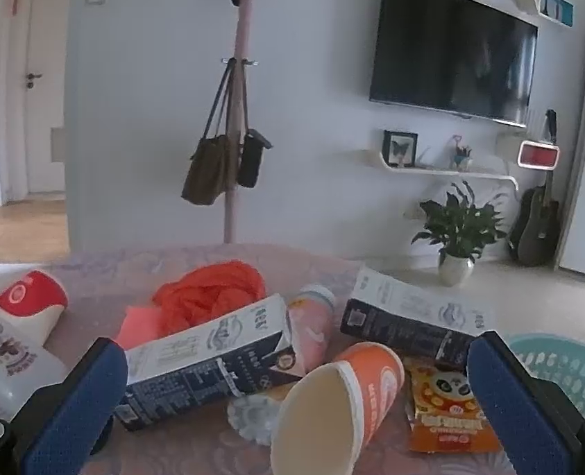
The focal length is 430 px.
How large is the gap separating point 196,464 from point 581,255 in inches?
113.50

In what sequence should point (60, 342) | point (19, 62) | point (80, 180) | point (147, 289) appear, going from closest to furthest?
point (60, 342) → point (147, 289) → point (80, 180) → point (19, 62)

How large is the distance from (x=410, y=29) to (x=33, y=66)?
2.583 meters

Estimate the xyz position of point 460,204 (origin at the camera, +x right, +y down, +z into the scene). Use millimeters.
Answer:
(880, -167, 2120)

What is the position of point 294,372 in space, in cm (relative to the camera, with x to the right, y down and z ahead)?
(0.1, 8.0, 24.5)

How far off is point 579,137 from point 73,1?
2.986m

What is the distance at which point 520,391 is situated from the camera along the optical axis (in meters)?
0.079

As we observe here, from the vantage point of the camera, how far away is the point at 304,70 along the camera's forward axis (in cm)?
177.7

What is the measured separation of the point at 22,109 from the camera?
2.613 m

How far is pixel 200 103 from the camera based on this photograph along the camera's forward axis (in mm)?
1689

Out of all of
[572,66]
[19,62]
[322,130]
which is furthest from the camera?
[19,62]

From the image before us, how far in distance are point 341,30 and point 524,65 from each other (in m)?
1.148

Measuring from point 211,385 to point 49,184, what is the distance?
3.255 meters

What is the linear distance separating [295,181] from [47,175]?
2.107m

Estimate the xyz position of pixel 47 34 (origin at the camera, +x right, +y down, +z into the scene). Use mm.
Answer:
(-1791, -1454, 2477)

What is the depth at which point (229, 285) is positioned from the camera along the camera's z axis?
1.153ft

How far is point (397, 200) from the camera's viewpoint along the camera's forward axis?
2156mm

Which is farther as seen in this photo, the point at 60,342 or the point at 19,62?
the point at 19,62

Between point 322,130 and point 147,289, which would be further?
point 322,130

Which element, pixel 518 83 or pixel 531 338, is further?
pixel 518 83

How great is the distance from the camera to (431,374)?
33.2 centimetres

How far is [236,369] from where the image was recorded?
24.0 centimetres

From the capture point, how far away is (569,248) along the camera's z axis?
238.5 cm
